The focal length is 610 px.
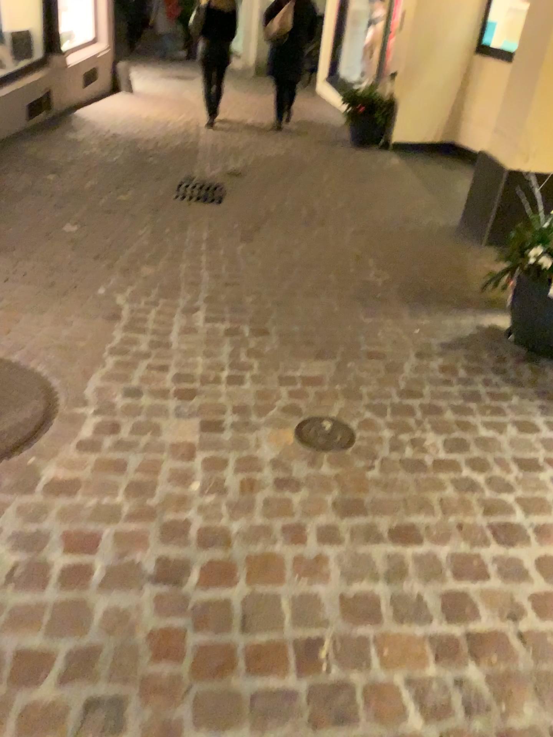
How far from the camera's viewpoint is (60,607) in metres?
1.37

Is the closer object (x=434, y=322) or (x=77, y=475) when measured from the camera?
(x=77, y=475)

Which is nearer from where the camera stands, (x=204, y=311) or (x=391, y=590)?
(x=391, y=590)

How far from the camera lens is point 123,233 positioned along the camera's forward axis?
3645 mm

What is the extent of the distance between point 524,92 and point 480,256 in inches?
39.9

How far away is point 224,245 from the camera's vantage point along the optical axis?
364 cm

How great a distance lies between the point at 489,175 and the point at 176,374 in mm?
2627

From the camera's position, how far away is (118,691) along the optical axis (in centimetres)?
122

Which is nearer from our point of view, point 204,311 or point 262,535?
point 262,535

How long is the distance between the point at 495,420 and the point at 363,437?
0.51 meters

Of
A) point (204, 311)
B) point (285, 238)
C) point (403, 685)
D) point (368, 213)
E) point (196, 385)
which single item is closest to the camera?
point (403, 685)

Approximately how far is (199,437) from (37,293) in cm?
129

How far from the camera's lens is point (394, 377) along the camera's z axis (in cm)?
242

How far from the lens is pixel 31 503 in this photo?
1.64 meters

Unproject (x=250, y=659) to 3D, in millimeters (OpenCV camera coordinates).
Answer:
(-53, 639, 1302)

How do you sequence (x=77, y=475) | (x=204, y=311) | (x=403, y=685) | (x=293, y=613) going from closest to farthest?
(x=403, y=685) → (x=293, y=613) → (x=77, y=475) → (x=204, y=311)

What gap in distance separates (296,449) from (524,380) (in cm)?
108

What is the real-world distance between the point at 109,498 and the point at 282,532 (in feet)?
1.61

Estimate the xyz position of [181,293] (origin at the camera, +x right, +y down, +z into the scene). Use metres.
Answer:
(-0.46, -0.32, 2.96)

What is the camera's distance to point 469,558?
1590 mm

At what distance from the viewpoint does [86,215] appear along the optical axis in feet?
12.6

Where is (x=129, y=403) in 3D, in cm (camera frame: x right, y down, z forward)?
(-51, 15, 212)

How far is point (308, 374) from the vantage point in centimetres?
239
